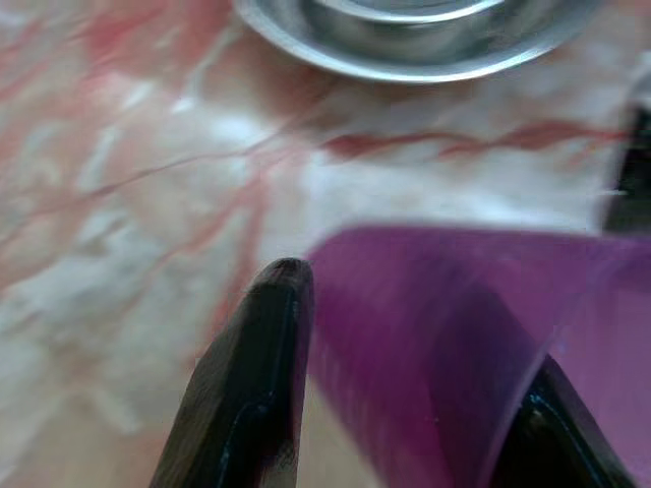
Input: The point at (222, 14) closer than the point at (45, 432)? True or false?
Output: false
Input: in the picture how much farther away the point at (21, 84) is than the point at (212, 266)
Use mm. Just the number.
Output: 34
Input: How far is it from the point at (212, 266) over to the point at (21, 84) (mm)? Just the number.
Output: 161
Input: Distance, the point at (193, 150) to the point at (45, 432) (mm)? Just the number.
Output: 153
